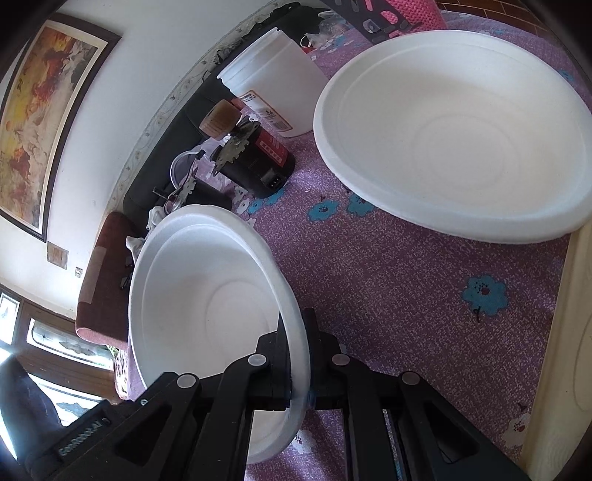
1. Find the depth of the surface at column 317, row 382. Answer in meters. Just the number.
0.069
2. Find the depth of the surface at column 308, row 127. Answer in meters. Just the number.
0.205
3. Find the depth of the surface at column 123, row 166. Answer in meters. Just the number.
1.197
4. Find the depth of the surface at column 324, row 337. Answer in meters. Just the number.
0.093
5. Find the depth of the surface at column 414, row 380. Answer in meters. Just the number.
0.062
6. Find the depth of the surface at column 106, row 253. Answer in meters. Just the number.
1.128
